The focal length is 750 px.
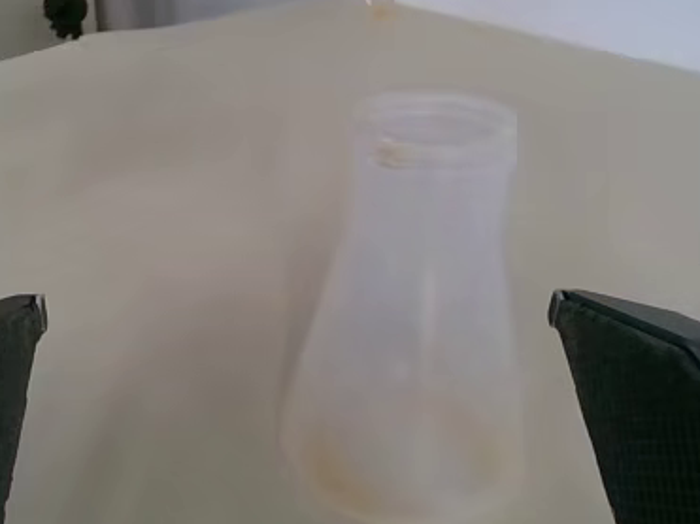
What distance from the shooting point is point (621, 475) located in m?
0.089

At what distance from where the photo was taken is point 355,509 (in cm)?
24.9

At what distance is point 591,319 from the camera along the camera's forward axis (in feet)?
0.320

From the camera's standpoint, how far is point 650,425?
83 mm

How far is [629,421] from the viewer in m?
0.087

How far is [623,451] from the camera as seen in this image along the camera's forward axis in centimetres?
8.9

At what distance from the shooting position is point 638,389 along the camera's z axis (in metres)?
0.085

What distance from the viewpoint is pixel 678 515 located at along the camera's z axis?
0.254ft
